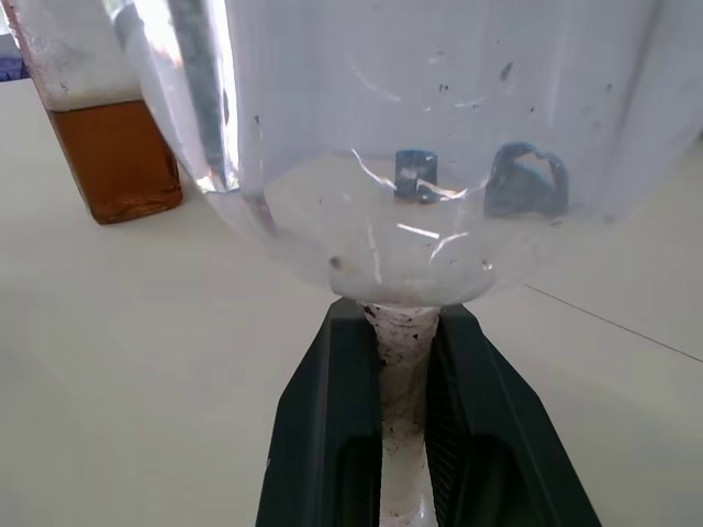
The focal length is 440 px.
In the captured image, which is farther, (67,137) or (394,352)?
(67,137)

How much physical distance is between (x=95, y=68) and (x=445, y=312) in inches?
9.09

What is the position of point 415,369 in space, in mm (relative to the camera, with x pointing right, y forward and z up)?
(12, 73, -18)

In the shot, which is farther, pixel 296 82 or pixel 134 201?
pixel 134 201

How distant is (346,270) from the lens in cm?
6.5

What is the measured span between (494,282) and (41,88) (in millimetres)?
245

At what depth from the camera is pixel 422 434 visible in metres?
0.078

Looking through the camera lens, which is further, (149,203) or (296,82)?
(149,203)

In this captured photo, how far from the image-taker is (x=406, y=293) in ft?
0.217

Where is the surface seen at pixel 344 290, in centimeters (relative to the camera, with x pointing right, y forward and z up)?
(0.0, 6.7, -0.4)

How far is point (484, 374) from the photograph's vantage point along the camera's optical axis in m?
0.065

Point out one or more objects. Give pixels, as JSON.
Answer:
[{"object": "brown drink", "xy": [115, 159]}]

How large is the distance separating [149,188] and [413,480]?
23.2 cm

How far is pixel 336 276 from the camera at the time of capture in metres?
0.065

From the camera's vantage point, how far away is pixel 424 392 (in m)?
0.076

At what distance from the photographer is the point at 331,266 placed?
6.5 cm

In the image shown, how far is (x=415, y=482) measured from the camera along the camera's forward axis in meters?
0.085

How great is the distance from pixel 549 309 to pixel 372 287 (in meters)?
0.159
